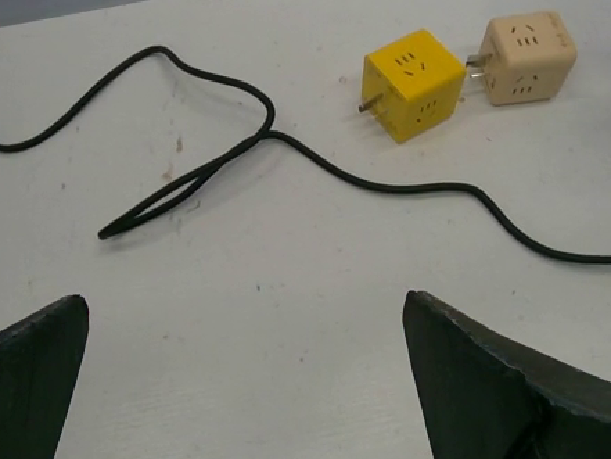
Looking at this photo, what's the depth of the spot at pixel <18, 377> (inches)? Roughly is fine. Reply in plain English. Measured from the camera, the spot at pixel <18, 377> is 4 in away.
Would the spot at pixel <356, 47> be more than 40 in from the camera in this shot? No
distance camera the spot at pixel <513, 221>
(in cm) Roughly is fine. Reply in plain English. Relative to the camera, the spot at pixel <513, 221> sits at a depth of 43 cm.
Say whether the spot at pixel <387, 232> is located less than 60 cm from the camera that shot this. Yes
